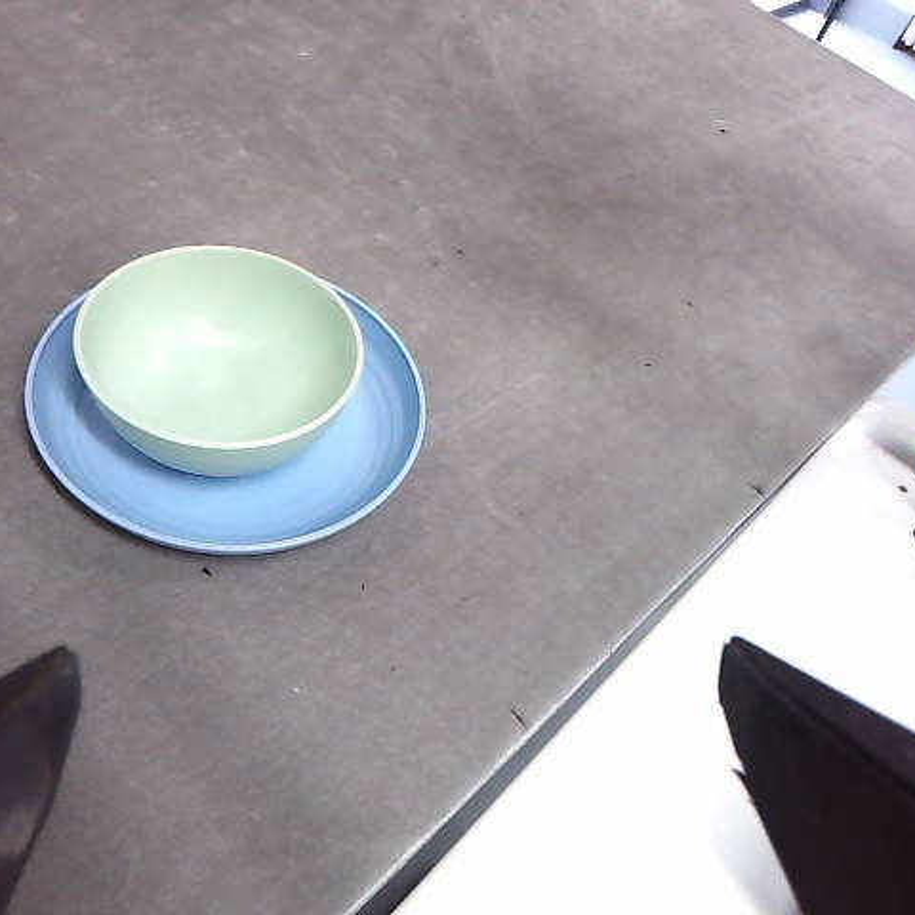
is the blue plate near (298,504) left of my fingertips? True or false? True.
In screen terms, is the blue plate near (298,504) up or down from the green bowl near (218,353)? Down.
Looking at the image, is the green bowl near (218,353) to the left or to the right of the gripper's fingertips? Left.
If we drive the gripper forward 16cm, do the fingertips stop short of the point where they'd be even with the green bowl near (218,353)? True or false? True.
